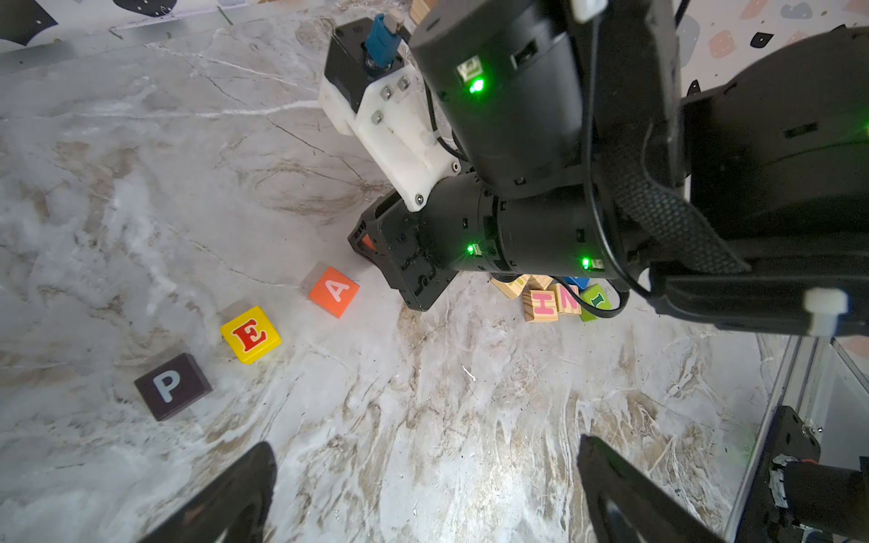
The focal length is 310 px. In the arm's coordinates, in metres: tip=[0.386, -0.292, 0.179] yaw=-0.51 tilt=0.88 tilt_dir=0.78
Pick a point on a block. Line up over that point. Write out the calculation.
Block: at (251, 336)
Spot straight below the gripper: (362, 425)
Gap right in the picture ≈ -0.084 m
Gap up in the picture ≈ 0.056 m
Picture right, in the arm's axes = (cos(yaw), sin(yaw)) = (cos(-0.51), sin(-0.51)) = (0.873, -0.488)
Picture up, in the arm's axes = (-sin(yaw), cos(yaw)) = (0.488, 0.873)
Move = gap right × picture right + gap up × picture up = -0.084 × (0.873, -0.488) + 0.056 × (0.488, 0.873) = (-0.046, 0.090) m
Target = tip + move = (0.386, -0.292) + (-0.046, 0.090) = (0.340, -0.202) m
Length of the move = √((-0.046)² + 0.090²) = 0.101 m
Lined up to begin with (within 0.02 m)? 0.101 ≥ 0.02, so no
